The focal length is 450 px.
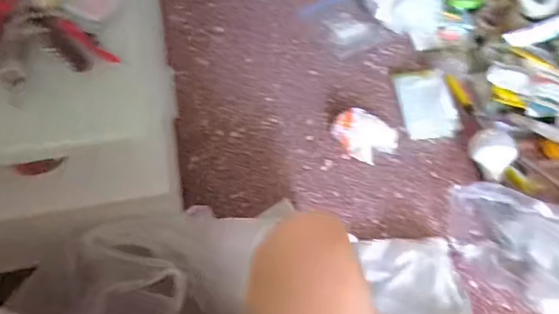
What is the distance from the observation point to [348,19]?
1.267 m

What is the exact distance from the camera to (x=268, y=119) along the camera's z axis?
1.073m

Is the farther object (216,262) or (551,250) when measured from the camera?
(551,250)

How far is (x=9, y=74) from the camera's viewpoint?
432 millimetres

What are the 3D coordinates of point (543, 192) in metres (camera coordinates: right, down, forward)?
(0.625, 0.085, 1.063)

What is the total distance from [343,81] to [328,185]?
29.9 centimetres

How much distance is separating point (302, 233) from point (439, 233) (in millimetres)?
686

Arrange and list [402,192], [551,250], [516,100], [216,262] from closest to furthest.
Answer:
[216,262] → [551,250] → [402,192] → [516,100]

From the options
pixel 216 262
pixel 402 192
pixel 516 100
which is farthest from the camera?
pixel 516 100

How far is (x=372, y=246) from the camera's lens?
0.909 metres

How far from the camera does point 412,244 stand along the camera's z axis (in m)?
0.890

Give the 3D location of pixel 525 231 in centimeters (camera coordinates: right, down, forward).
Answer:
(48.9, 14.8, 89.2)

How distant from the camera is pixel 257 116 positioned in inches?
42.41

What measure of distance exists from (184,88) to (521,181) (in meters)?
0.807

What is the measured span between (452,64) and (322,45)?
0.347 m

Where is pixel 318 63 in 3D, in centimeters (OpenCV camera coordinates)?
(10.3, -24.6, 117.8)

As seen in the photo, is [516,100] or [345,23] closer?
[516,100]

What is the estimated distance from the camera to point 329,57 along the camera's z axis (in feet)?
3.902

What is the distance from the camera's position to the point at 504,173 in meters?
0.994

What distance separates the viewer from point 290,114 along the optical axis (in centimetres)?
108.6

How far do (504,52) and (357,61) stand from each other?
376 millimetres

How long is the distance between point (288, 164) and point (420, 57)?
1.669 feet
